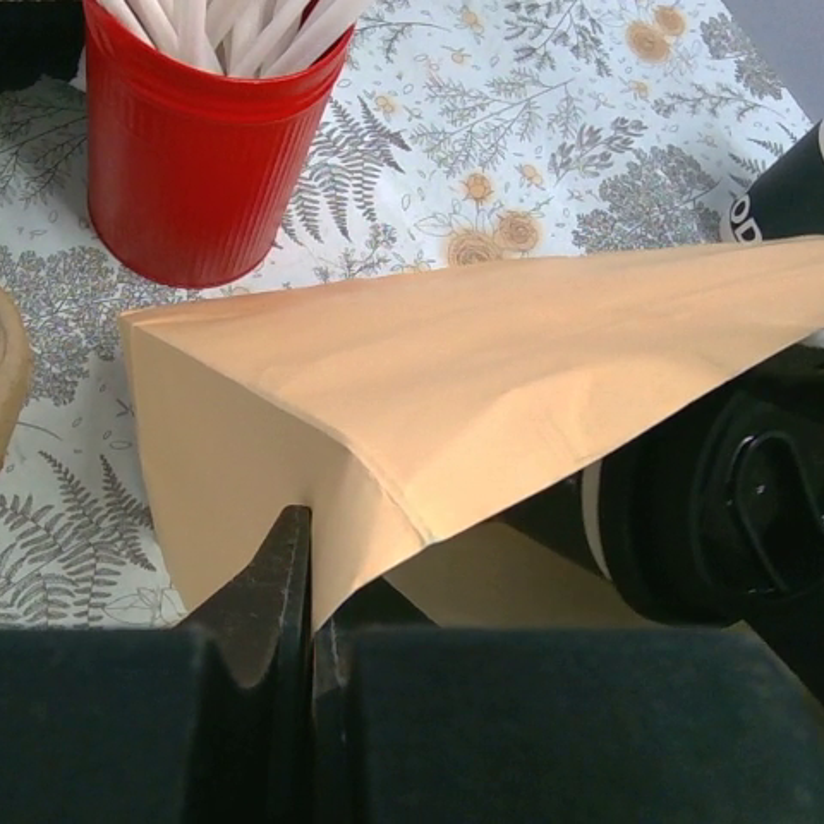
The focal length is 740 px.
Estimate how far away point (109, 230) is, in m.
0.38
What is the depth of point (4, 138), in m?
0.40
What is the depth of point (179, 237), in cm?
36.7
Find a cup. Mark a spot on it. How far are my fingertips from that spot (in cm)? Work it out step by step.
Where the fingertips would meet: at (315, 513), depth ≈ 14.9 cm
Cup: at (198, 133), depth ≈ 30.4 cm
Forward = object depth - fingertip depth = 30.4 - 14.9 = 15.5 cm
Right of the fingertips ≈ -5.1 cm
Down from the fingertips ≈ -13.7 cm
Straight-line distance = √(forward² + right² + down²) = √(15.5² + (-5.1)² + (-13.7)²) = 21.3 cm
